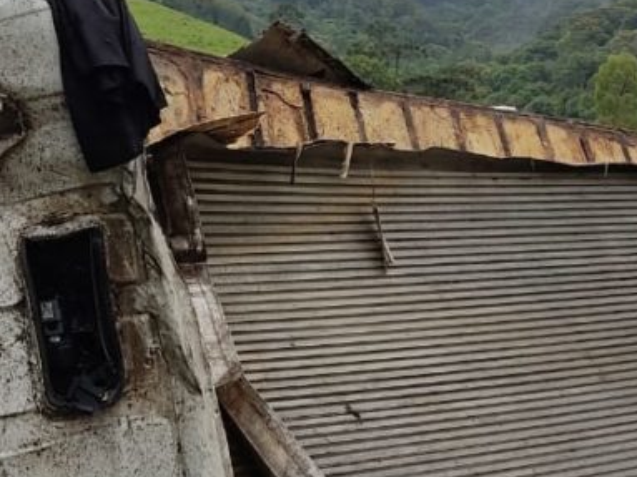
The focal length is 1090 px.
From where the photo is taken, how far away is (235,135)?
4.07 metres

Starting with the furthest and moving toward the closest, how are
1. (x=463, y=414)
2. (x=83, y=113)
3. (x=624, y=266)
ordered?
1. (x=624, y=266)
2. (x=463, y=414)
3. (x=83, y=113)

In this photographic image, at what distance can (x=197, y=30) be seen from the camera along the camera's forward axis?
143 feet

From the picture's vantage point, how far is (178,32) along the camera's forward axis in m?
39.8

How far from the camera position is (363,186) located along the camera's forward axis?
4.85 metres

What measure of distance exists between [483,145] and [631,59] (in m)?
36.4

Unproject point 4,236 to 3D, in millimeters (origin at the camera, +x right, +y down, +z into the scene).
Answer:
(-737, -5, 2508)

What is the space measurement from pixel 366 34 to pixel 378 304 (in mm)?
52897

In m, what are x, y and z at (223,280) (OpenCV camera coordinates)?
(-0.37, 0.16, 4.24)

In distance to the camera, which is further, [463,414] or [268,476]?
[463,414]

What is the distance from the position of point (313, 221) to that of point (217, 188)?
1.76ft

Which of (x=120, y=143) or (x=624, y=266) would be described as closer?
(x=120, y=143)

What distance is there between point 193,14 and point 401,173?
174ft

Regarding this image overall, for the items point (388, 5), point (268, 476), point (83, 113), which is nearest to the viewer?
point (83, 113)

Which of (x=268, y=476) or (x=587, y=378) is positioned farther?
(x=587, y=378)

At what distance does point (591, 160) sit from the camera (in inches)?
231

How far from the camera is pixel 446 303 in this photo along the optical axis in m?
4.98

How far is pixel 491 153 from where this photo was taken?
17.6 feet

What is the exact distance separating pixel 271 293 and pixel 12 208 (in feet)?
6.42

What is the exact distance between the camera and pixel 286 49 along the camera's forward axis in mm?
5289

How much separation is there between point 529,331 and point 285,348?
1.45 metres

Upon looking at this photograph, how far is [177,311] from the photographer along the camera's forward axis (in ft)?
8.70

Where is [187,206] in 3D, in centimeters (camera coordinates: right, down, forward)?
(-49, -12, 399)
